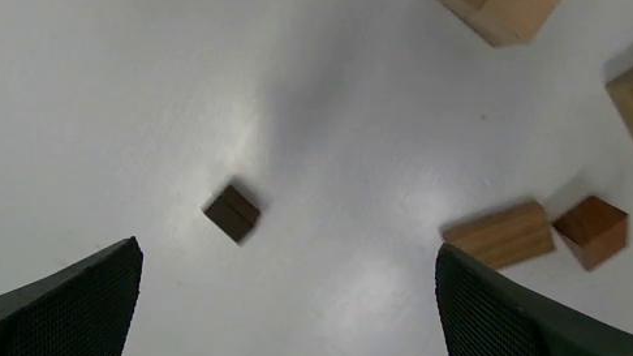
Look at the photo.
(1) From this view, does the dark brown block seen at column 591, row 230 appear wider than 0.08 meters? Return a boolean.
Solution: false
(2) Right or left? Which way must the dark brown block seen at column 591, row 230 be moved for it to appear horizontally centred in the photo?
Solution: left
